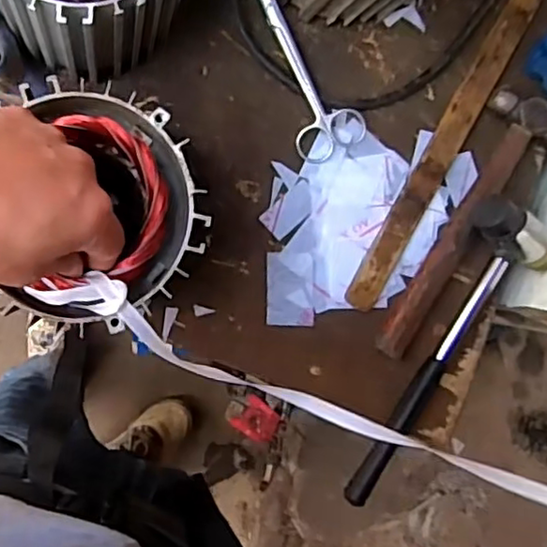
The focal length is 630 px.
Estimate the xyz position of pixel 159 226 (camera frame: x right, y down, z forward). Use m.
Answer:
(-0.068, -0.028, 0.360)

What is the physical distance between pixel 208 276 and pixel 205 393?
840 mm

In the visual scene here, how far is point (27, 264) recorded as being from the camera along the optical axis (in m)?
0.270

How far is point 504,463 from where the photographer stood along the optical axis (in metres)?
1.360

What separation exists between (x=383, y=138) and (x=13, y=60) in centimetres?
30.4

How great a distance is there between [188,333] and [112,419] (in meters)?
0.854

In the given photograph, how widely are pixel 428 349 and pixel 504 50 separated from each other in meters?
0.251

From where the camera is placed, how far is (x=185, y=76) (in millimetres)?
509

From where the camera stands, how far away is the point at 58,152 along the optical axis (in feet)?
0.909

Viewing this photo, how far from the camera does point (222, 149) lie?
51.7 cm

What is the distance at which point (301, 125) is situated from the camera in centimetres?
53.1

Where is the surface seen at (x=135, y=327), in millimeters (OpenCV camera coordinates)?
(-81, 31, 358)

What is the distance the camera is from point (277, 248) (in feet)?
1.752

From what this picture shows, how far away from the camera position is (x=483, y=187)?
55.9 centimetres

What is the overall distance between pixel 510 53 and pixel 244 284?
0.940ft

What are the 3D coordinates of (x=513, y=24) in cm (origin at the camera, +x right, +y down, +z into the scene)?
(18.6, -20.4, 56.0)

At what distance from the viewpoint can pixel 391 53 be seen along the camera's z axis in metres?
0.551

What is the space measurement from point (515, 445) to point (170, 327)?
39.87 inches
